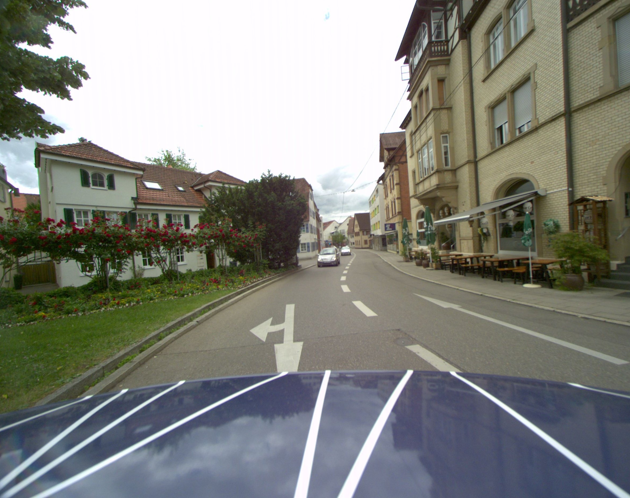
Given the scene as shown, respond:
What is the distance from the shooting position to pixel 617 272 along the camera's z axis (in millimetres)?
6154

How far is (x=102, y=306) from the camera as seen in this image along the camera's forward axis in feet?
22.2

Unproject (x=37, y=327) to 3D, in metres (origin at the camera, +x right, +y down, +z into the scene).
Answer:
(-6.02, 1.70, 5.64)

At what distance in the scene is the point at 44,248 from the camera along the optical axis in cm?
778

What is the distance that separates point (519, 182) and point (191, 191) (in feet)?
76.9

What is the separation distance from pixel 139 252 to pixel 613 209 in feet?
50.9

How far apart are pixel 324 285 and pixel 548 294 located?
25.0 ft

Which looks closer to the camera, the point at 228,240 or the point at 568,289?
the point at 568,289

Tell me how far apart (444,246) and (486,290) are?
8.09 meters

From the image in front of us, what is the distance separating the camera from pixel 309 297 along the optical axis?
331 inches

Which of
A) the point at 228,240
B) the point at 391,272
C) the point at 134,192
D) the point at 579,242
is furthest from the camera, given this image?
the point at 134,192

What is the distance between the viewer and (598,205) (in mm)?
6063

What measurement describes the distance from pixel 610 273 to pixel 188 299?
12110 millimetres

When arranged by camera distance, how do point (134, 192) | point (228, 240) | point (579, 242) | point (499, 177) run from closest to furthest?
point (579, 242), point (499, 177), point (228, 240), point (134, 192)

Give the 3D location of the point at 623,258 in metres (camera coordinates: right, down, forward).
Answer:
(8.52, 0.26, 6.23)

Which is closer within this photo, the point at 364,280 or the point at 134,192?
the point at 364,280

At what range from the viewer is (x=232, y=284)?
9966 millimetres

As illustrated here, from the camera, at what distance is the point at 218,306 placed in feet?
23.4

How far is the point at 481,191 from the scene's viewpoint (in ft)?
37.0

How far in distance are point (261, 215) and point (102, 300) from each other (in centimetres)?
832

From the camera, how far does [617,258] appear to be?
623 centimetres

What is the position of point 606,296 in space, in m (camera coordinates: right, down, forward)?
(7.39, 1.22, 5.75)

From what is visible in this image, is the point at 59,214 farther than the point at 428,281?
Yes
